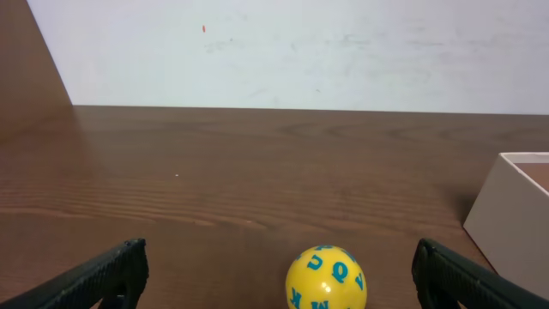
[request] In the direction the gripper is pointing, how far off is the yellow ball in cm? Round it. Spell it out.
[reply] seven centimetres
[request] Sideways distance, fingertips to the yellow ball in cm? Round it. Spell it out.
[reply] right four centimetres
